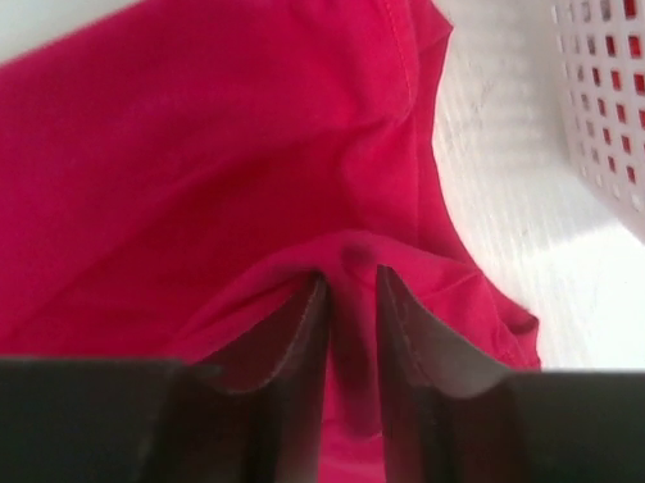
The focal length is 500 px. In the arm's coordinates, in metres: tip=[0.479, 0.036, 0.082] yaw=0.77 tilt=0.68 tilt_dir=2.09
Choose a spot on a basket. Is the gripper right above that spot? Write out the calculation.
Basket: pixel (619, 104)
Spot straight below the gripper: (332, 254)
Error right in the picture ~ 0.087 m
Error up in the picture ~ 0.052 m
Picture right, in the arm's axes = (cos(yaw), sin(yaw)) = (cos(0.77), sin(0.77)) = (0.718, 0.696)
Picture up, in the arm's axes = (-sin(yaw), cos(yaw)) = (-0.696, 0.718)
Move = error right * picture right + error up * picture up = 0.087 * (0.718, 0.696) + 0.052 * (-0.696, 0.718) = (0.026, 0.098) m
New position = tip + move = (0.479, 0.036) + (0.026, 0.098) = (0.505, 0.134) m
Length of the move = sqrt(0.026**2 + 0.098**2) = 0.101 m
Lined up (within 0.02 m)? 0.101 >= 0.02, so no
